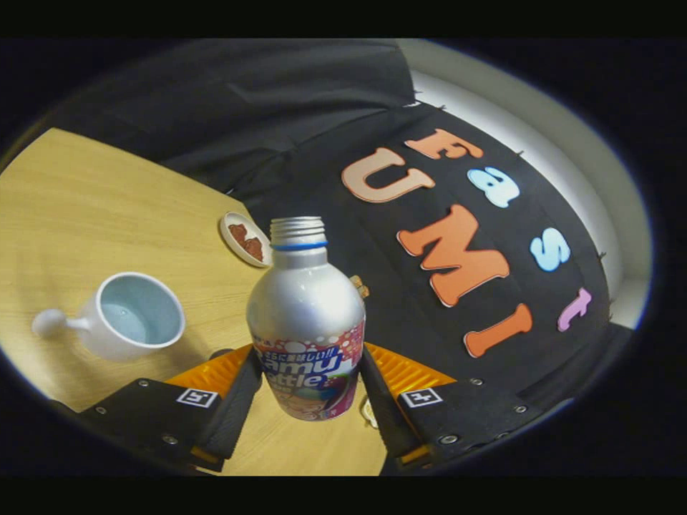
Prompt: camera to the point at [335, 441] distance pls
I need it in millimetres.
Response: 356

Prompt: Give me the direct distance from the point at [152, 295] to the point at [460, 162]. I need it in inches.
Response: 39.0

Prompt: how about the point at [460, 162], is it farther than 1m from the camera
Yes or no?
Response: No

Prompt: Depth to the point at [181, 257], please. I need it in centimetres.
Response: 32.8

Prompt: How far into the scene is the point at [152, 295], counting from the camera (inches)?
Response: 6.5

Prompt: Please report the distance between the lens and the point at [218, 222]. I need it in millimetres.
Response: 519

